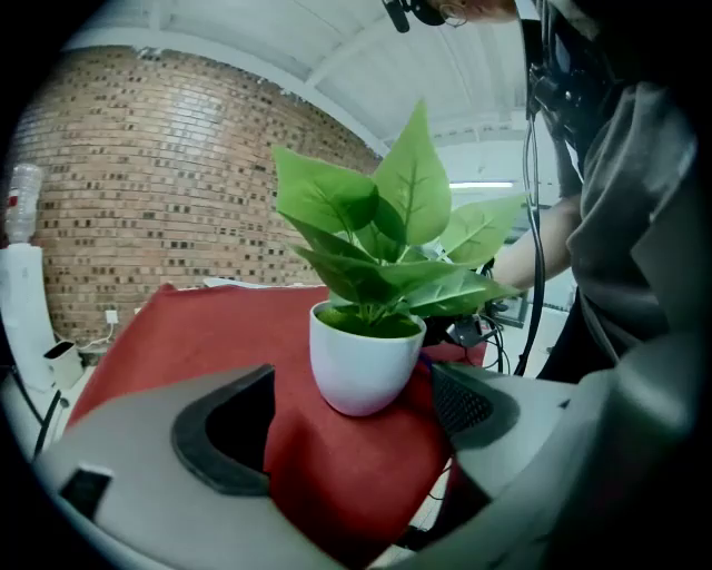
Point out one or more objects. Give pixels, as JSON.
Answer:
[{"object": "white flower pot", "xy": [364, 362]}]

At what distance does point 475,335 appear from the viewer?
8.76 inches
